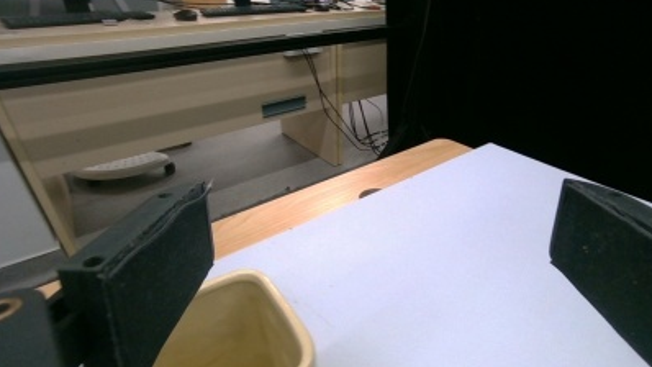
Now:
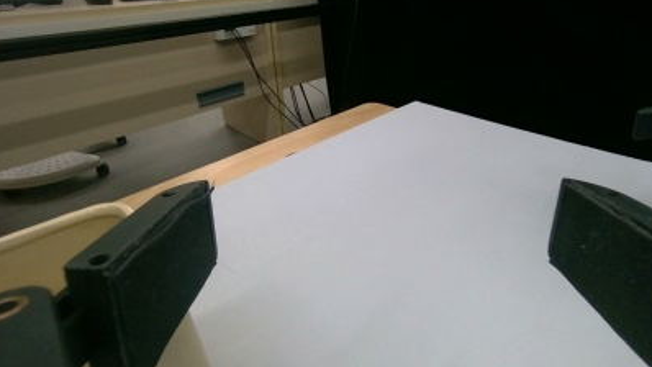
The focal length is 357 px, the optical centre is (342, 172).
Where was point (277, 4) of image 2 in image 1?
[346, 24]
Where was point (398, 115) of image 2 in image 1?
[475, 158]
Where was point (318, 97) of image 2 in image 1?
[375, 113]
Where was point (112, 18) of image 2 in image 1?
[197, 35]
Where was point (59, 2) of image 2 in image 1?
[152, 17]
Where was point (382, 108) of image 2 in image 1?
[455, 147]
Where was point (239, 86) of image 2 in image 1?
[302, 99]
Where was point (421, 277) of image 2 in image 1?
[510, 353]
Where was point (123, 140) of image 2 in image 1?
[189, 140]
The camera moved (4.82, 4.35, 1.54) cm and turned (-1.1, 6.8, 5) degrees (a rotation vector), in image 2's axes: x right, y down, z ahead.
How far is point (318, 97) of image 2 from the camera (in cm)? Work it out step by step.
Match in image 1: (375, 113)
Lens distortion: small
Corrected for the turn = (375, 113) rotated by (1.1, -6.8, -5) degrees = (327, 105)
Parallax in x = 327 - 318 = 9 px, too small to triangulate
Depth by eye ≈ 201.9 cm
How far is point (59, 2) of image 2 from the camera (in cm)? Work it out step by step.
Match in image 1: (152, 17)
Lens distortion: small
Corrected for the turn = (152, 17) rotated by (1.1, -6.8, -5) degrees = (77, 17)
Parallax in x = 77 - 59 = 18 px
Pixels from centre = 77 - 342 = -265 px
Depth = (focal length · move right - pixels from centre · move ahead) / parallax = (357 · 4.82 - (-265) · 1.54) / 18 = (1720.74 - (-408.1)) / 18 = 2128.84 / 18 = 118.3 cm
